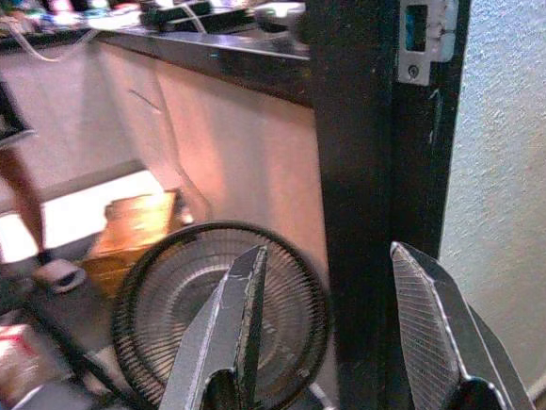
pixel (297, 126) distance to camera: 19.9 in.
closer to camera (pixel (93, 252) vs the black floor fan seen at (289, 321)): The black floor fan seen at (289, 321).
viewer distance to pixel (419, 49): 9.6 in.
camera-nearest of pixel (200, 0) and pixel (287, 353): Pixel (287, 353).
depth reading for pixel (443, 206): 11.6 in.
